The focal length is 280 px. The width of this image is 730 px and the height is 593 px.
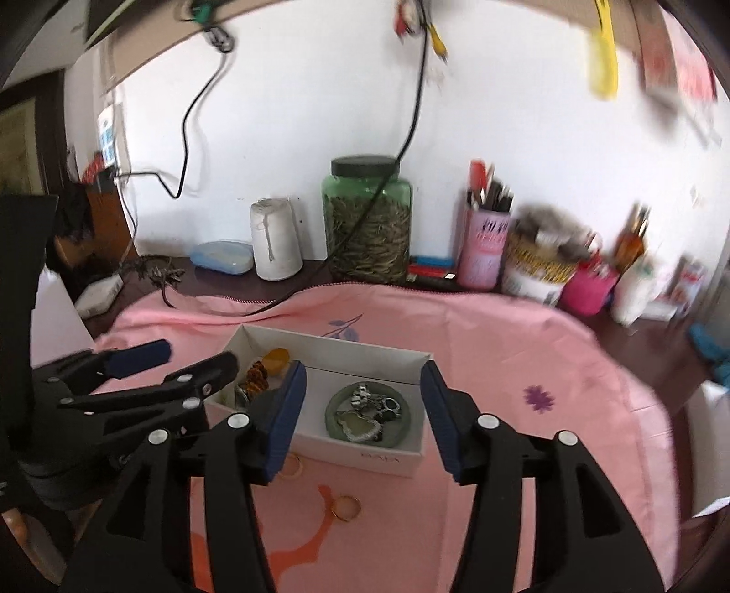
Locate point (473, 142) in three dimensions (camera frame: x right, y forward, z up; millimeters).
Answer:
(148, 312, 210)

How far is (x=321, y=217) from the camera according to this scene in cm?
42.1

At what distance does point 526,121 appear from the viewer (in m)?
0.27

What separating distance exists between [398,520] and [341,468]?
0.202 ft

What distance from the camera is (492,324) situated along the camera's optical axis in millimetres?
315

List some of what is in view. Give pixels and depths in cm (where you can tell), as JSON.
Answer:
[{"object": "gold ring", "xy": [346, 507]}, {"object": "white box", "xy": [365, 449], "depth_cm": 16.3}]

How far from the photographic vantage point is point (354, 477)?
7.23 inches

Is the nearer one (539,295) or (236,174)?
(539,295)

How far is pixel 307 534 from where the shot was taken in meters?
0.14

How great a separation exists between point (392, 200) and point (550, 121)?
0.26 meters

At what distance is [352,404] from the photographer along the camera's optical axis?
0.23m

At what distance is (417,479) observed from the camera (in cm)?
18.0

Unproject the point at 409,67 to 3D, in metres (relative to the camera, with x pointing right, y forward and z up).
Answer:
(0.060, 0.267, 0.298)

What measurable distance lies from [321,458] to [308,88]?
432 millimetres

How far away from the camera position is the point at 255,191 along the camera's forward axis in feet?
1.34

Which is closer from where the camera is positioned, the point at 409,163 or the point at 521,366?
the point at 521,366

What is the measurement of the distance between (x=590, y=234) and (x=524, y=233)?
0.417ft

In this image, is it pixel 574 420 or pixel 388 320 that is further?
pixel 388 320
